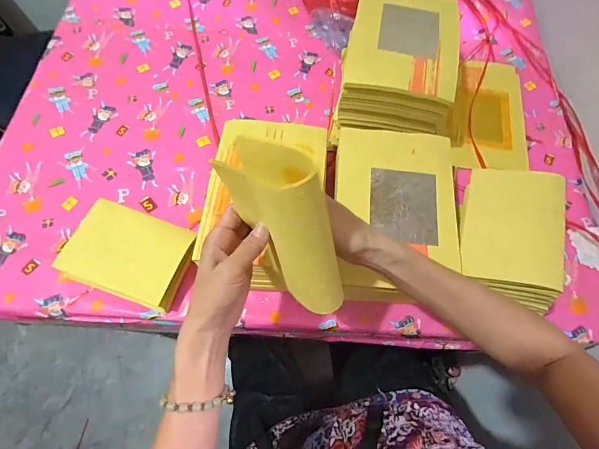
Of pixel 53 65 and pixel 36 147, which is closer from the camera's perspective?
pixel 36 147

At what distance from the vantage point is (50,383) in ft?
3.627

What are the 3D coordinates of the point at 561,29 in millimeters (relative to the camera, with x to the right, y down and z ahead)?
(537, -398, 670)

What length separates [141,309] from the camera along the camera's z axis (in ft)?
1.572

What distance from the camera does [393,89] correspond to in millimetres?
483

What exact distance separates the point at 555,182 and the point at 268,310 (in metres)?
0.415

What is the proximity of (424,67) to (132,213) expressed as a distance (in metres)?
0.479

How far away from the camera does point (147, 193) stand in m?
0.558

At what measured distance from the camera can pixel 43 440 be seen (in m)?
1.047

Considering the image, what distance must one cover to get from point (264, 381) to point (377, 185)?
1.390 ft

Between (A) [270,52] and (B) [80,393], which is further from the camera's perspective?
(B) [80,393]

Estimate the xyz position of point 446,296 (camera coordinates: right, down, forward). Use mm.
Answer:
(150, 74, 334)

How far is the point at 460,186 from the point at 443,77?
0.173 meters

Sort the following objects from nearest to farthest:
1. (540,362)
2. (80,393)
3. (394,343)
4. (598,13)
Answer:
1. (540,362)
2. (394,343)
3. (598,13)
4. (80,393)

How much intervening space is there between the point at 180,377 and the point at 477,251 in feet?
1.290

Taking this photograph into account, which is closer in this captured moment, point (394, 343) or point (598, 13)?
point (394, 343)

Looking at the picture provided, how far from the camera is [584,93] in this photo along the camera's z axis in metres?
0.577

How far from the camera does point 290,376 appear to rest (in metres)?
0.642

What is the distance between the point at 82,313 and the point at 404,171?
49.3 centimetres

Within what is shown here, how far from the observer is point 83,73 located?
655 millimetres

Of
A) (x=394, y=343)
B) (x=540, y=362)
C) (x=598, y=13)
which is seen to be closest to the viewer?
(x=540, y=362)

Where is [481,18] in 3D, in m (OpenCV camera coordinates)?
(0.398, -0.448, 0.725)

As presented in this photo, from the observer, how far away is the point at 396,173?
46.6 cm
